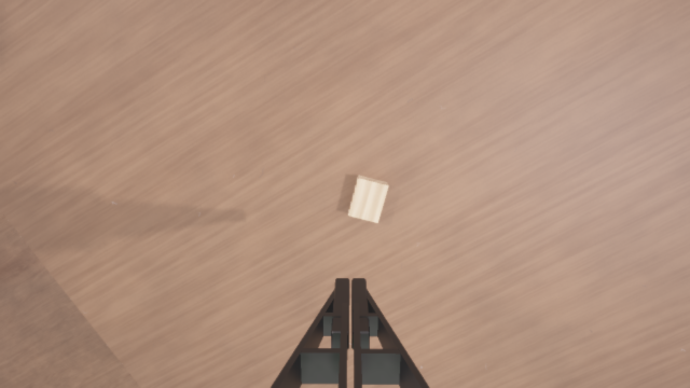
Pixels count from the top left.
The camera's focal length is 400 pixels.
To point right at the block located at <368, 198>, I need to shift 0.011 m to the right and 0.014 m up.
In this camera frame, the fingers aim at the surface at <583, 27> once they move up.
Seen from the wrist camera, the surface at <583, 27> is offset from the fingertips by 0.140 m to the right.
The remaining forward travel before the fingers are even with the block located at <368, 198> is 0.087 m.
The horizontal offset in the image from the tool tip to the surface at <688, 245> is 0.229 m to the right.
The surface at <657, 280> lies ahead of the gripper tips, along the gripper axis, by 0.091 m.
